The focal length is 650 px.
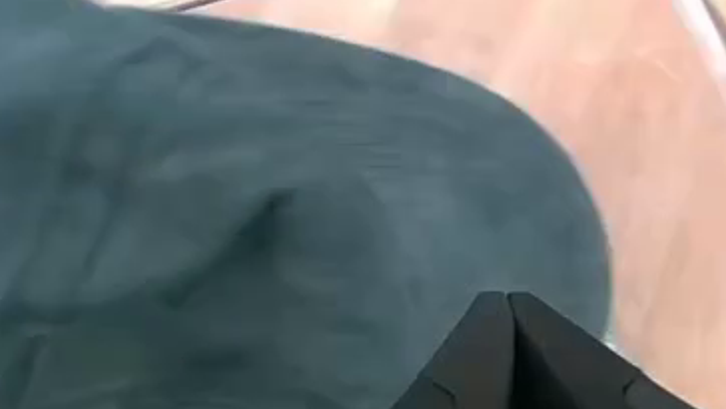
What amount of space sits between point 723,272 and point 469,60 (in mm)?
132

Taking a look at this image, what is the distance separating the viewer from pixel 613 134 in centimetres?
25.3

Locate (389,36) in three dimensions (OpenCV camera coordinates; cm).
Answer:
(1.2, -6.8, 26.3)

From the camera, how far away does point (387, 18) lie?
265 mm

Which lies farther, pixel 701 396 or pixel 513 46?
pixel 513 46

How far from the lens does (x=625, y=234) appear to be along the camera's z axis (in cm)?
24.3

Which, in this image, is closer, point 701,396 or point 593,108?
point 701,396

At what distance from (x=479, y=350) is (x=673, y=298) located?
19.0cm

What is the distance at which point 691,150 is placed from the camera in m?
0.251

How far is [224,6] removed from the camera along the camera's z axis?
26.6cm

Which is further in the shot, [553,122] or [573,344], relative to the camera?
[553,122]

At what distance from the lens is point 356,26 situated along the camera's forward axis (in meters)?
0.264

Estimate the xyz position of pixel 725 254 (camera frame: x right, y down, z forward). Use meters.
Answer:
(0.144, 0.020, 0.241)

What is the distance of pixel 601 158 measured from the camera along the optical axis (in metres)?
0.251

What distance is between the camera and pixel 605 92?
0.845 feet

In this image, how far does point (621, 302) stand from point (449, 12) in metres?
0.136
